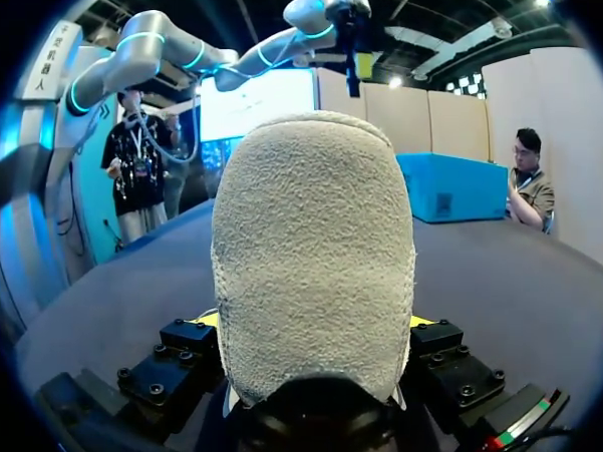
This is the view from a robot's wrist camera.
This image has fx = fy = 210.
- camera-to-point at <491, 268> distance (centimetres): 18.1
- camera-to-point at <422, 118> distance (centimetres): 194.5
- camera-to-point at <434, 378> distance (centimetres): 4.4
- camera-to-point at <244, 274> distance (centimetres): 5.8
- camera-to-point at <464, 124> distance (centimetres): 174.5
